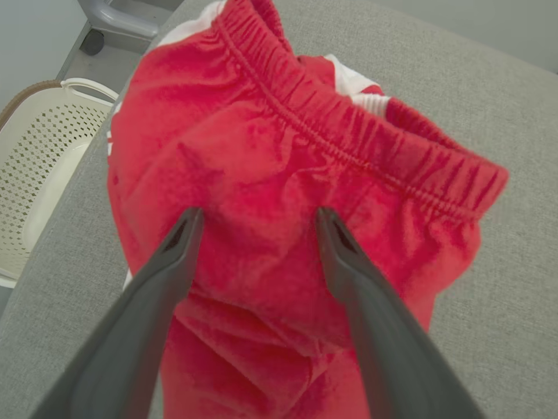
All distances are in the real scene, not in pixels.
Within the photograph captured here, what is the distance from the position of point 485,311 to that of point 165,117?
233mm

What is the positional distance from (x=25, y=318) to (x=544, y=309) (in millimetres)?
356

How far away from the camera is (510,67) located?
289 millimetres

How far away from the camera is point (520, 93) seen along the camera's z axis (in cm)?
27.6

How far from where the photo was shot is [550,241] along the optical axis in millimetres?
227

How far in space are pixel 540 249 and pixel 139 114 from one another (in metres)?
0.285

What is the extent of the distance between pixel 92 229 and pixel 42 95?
0.420 metres

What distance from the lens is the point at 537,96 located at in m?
0.280

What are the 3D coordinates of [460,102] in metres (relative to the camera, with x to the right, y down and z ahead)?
(0.158, -0.093, 0.254)

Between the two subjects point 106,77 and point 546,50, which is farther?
point 106,77

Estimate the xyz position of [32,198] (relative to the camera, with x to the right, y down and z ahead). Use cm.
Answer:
(-44.1, -1.9, 45.7)

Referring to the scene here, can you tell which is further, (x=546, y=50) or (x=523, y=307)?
(x=546, y=50)

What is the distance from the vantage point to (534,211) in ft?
0.760

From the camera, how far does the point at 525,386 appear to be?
0.196m

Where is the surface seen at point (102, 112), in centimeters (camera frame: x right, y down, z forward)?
(-32.2, -17.8, 47.8)

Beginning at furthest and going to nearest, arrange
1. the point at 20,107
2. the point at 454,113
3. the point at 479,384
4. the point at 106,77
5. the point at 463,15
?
the point at 106,77, the point at 463,15, the point at 20,107, the point at 454,113, the point at 479,384

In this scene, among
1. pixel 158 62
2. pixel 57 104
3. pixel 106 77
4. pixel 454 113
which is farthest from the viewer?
pixel 106 77

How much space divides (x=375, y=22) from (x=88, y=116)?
0.489 m

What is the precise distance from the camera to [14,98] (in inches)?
15.57

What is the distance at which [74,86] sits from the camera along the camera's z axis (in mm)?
454

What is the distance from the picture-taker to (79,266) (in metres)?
0.177

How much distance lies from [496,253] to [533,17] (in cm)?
51.3

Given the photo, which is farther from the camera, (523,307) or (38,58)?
(38,58)
